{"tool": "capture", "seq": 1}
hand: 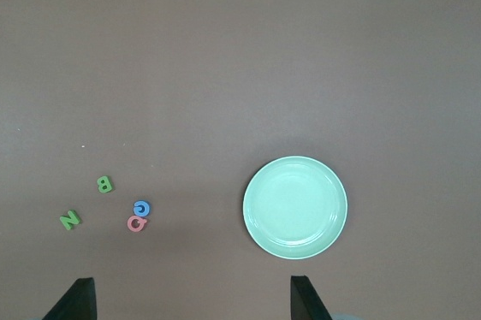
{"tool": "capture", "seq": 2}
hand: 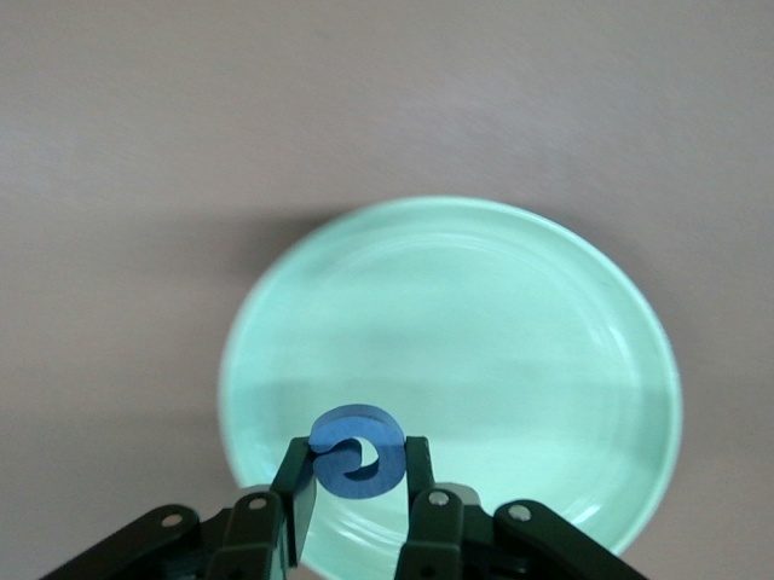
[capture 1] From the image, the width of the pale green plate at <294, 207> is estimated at 198 mm.
